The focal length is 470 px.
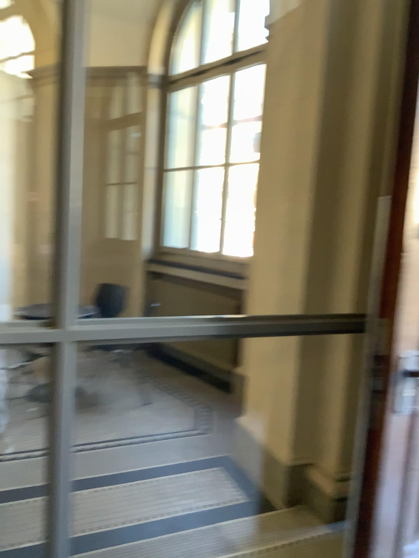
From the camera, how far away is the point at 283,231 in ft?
8.87

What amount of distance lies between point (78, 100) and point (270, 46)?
1.82 metres

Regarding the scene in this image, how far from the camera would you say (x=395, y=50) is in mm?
2340

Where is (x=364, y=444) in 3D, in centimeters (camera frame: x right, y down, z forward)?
(52, 57, 159)

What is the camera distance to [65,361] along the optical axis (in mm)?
1470

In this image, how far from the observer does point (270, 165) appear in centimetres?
283

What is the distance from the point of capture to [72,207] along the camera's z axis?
1390mm

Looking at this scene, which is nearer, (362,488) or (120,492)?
(362,488)

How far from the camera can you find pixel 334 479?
252 cm

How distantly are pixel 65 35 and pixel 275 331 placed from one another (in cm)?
119

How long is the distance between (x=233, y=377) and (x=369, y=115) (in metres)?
2.74

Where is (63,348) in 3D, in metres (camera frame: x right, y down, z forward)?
(-0.46, 0.22, 1.47)

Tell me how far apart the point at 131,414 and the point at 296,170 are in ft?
7.22

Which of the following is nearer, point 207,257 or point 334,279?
point 334,279

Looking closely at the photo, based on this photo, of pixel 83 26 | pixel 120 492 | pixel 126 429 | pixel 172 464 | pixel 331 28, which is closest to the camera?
pixel 83 26

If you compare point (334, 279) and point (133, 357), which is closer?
point (334, 279)

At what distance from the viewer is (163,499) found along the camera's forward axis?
8.41 ft

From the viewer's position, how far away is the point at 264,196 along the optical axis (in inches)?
114

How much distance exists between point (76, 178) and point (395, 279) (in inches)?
41.1

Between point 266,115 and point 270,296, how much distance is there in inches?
43.0

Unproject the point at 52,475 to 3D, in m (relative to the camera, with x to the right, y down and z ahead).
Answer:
(-0.51, 0.63, 1.50)

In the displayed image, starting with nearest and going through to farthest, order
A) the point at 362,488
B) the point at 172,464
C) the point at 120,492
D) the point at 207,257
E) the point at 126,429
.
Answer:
1. the point at 362,488
2. the point at 120,492
3. the point at 172,464
4. the point at 126,429
5. the point at 207,257

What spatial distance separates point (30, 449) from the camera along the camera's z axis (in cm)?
294
